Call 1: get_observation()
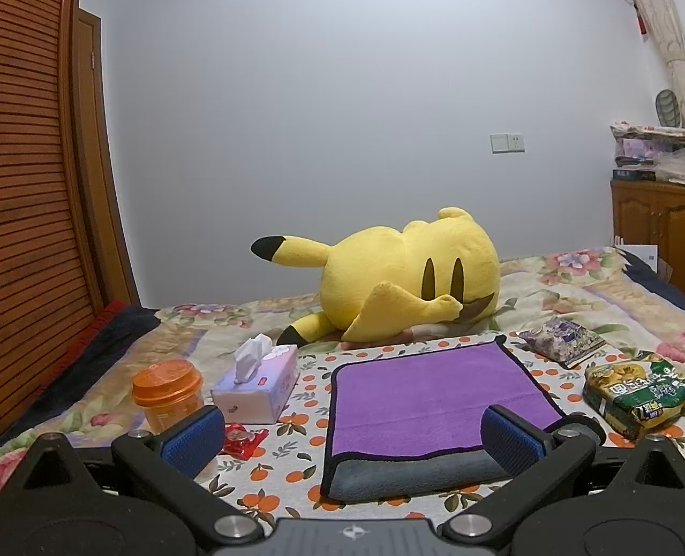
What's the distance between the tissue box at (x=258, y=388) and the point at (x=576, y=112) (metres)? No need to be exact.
2.0 metres
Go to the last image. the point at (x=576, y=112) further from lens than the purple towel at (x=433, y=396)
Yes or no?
yes
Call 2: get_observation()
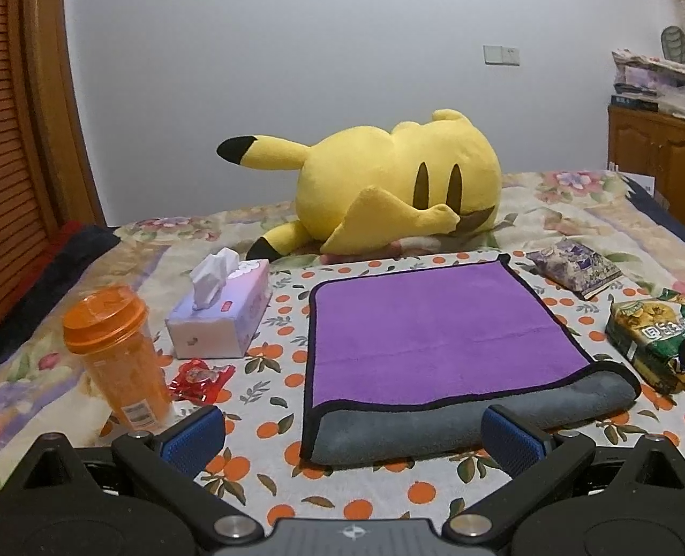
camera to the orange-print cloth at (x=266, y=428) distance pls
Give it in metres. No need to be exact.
0.3 metres
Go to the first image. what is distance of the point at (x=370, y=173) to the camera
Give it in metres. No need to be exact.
1.8 metres
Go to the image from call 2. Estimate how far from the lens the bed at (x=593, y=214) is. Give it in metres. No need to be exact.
0.8 metres
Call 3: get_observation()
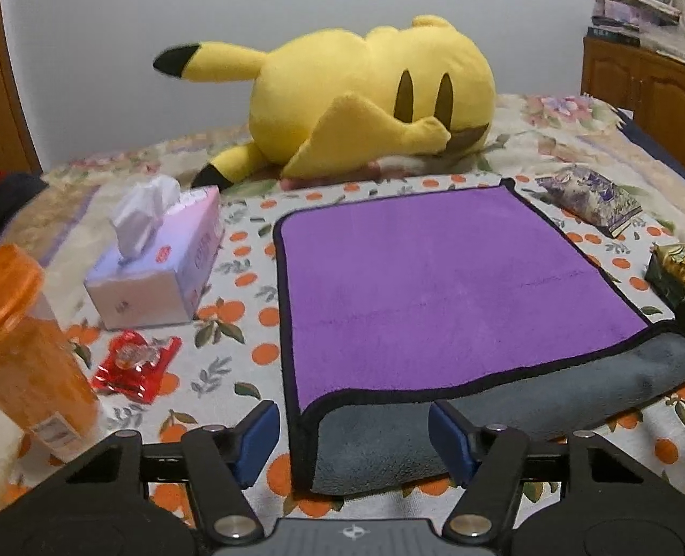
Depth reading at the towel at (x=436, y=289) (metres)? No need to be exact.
0.3 metres
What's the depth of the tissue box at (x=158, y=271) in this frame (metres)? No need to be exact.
0.3 metres
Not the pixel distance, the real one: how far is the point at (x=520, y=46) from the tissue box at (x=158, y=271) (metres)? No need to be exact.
1.8 metres
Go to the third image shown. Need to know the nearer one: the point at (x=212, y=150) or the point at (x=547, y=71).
the point at (x=212, y=150)
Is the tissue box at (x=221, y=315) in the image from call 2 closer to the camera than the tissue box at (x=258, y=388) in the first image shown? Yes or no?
yes
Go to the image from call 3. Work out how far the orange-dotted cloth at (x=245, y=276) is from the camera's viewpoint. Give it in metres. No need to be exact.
0.4 metres
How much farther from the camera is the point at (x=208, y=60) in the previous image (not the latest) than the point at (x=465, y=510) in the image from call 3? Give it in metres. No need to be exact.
1.4 metres
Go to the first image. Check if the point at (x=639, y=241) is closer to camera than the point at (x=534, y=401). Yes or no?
no
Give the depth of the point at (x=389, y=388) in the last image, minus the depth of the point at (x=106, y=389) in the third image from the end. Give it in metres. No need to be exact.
-0.4 metres
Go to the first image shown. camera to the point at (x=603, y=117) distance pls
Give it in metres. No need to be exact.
1.6 metres
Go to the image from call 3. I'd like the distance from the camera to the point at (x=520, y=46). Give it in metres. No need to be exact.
1.4 metres
